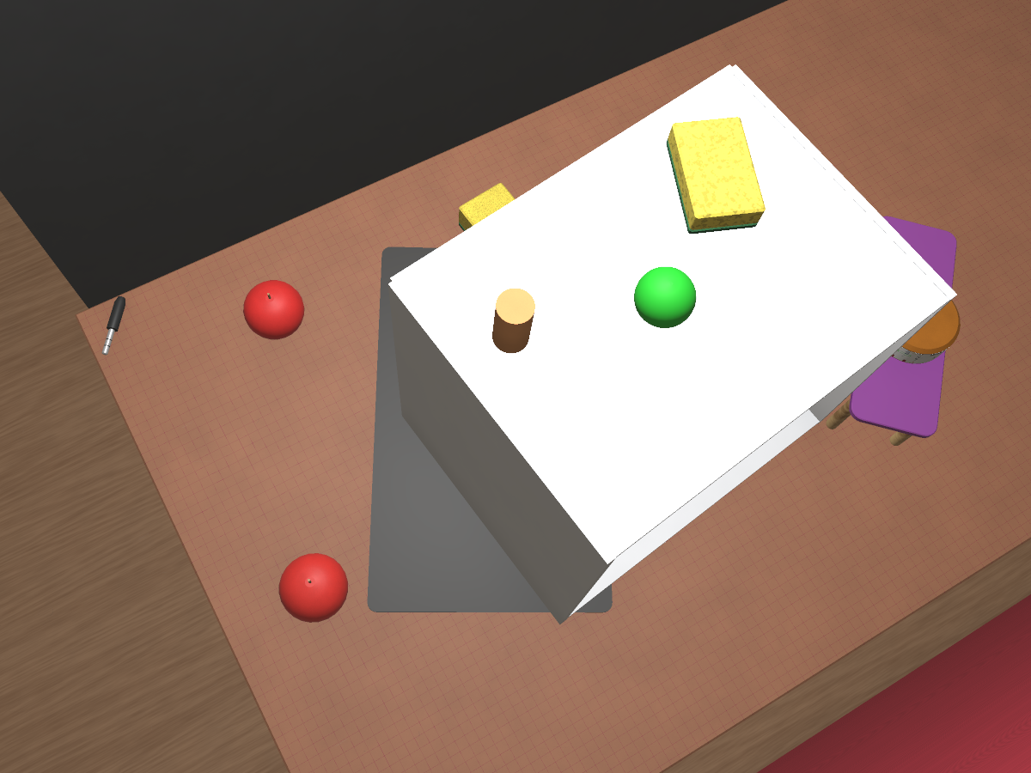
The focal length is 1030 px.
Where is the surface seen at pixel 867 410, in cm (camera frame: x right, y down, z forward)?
(36.6, 2.5, 107.1)

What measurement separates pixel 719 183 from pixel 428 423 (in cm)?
37.0

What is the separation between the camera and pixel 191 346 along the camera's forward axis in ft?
3.736

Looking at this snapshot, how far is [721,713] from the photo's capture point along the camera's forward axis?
3.406 feet

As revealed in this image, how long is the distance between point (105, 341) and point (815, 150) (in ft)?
2.502

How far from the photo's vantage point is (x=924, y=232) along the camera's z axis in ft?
3.782

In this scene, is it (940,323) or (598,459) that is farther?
(940,323)

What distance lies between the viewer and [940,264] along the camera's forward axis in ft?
3.738

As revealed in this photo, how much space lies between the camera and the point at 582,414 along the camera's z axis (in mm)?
796

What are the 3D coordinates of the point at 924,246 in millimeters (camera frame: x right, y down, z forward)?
(455, -155, 1146)

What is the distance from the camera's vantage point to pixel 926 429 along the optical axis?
106.8 centimetres

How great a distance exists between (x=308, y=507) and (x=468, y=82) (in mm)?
666

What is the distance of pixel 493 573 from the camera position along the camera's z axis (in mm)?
1071

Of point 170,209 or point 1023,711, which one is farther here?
point 170,209

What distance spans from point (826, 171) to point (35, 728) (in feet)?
4.684

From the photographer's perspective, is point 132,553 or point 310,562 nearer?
point 310,562

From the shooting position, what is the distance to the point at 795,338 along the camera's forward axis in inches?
32.74
